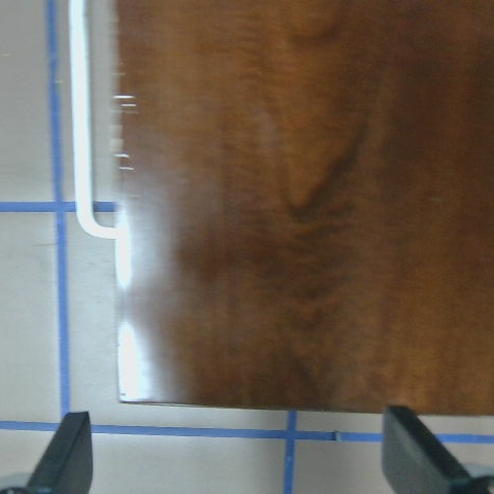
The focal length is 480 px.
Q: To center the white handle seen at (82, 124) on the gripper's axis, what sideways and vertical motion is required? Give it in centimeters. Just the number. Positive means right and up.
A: -12.6, 14.4
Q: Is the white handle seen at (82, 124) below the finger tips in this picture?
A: no
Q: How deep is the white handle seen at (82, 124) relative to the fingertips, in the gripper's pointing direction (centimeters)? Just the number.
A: 32.3
